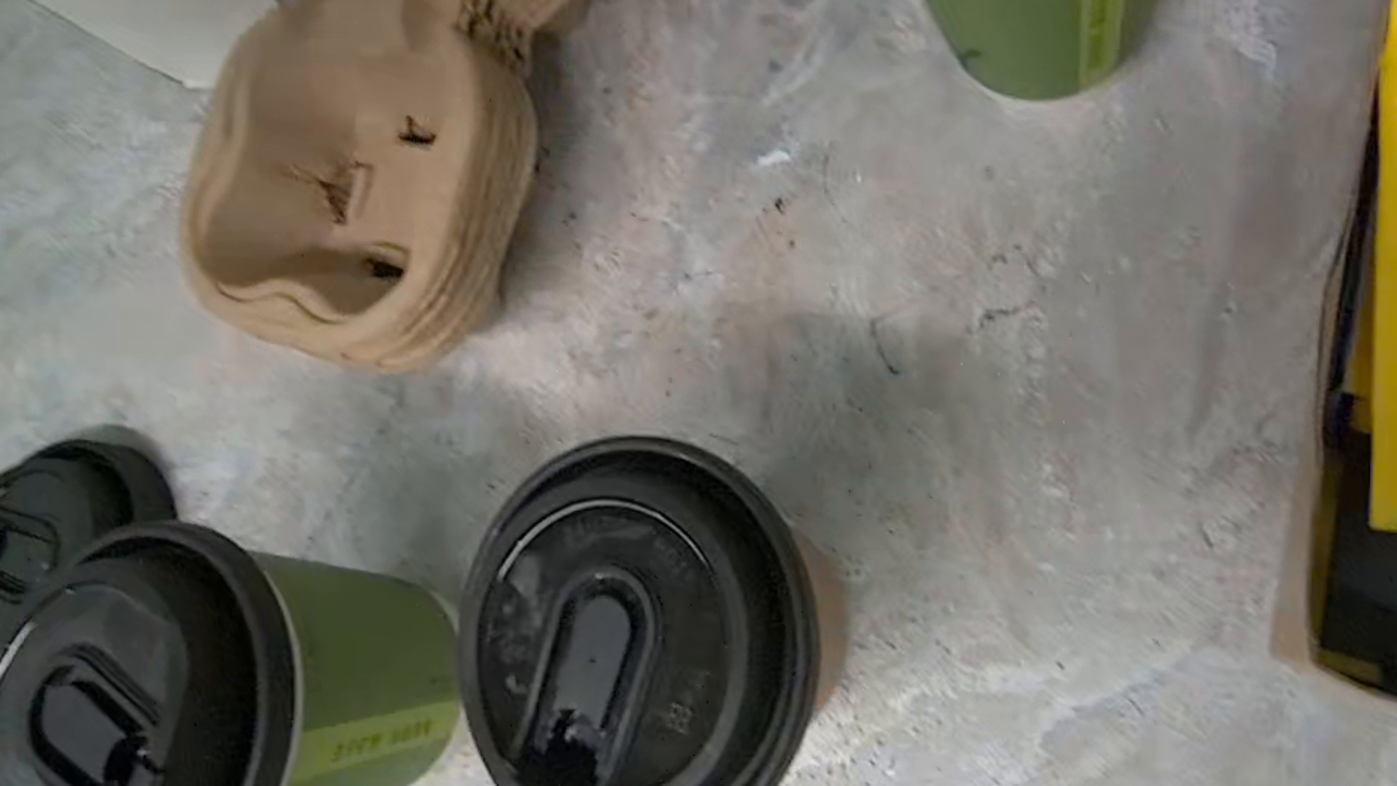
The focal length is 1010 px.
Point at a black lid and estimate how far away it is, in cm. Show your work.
Position in the image: (638, 626)
Opposite edges: (463, 650), (818, 650)
Size in pixels = 818 - 463 = 355 px
Actual size: about 8.2 cm
Depth = focal length * actual size / size in pixels = 1010 * 8.2 / 355 = 23.3 cm
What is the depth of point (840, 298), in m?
0.335
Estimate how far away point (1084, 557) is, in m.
0.295
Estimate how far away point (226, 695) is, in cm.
24.0
